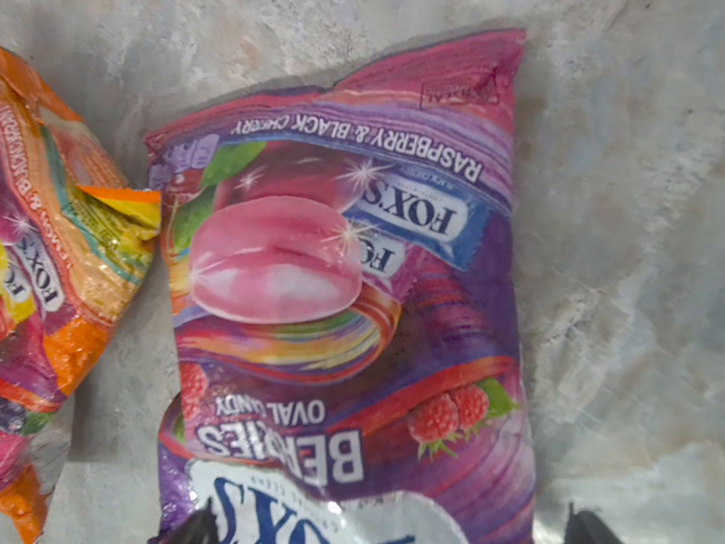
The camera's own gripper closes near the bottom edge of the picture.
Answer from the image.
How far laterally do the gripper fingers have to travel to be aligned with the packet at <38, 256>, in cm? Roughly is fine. Left 11 centimetres.
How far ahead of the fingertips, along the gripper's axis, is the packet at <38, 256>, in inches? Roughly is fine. 3 inches.
